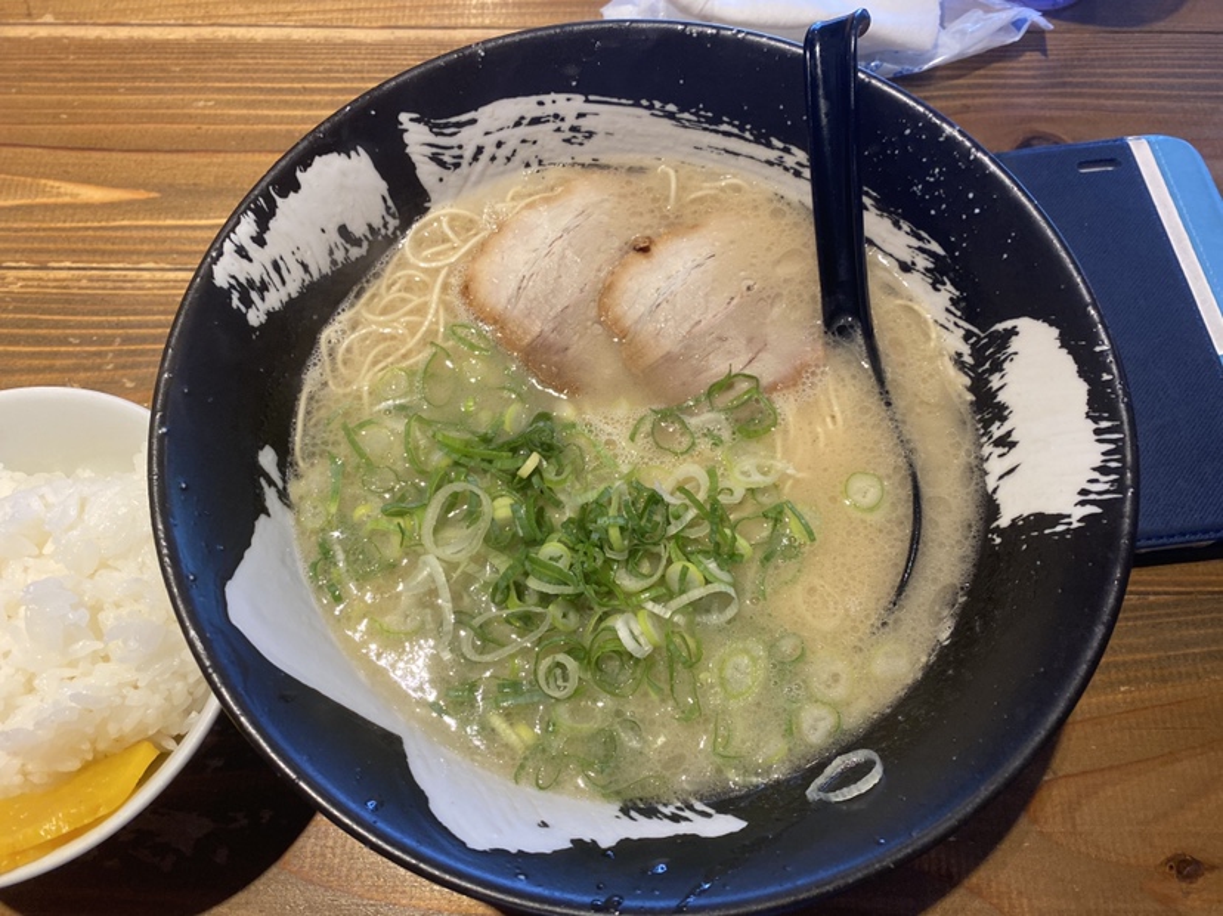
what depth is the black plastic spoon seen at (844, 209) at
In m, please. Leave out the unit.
0.259
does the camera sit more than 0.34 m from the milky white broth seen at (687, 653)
no
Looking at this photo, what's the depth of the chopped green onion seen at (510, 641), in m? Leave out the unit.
0.247
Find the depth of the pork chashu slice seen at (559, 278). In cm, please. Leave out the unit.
28.8
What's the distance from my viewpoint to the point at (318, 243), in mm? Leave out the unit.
271
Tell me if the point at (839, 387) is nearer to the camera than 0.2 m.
no
